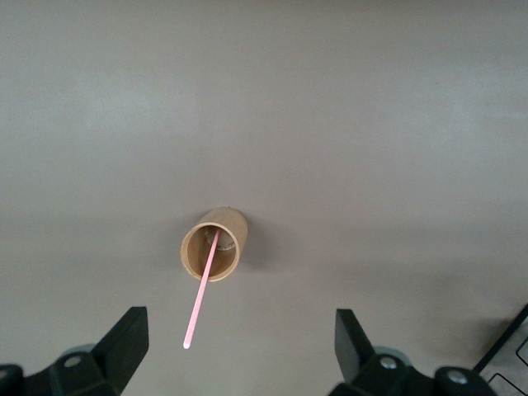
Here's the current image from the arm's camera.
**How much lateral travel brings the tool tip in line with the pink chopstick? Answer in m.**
left by 0.073 m

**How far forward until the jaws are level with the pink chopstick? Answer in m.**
0.170 m

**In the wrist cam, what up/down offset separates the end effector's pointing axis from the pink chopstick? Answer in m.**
down by 0.114 m

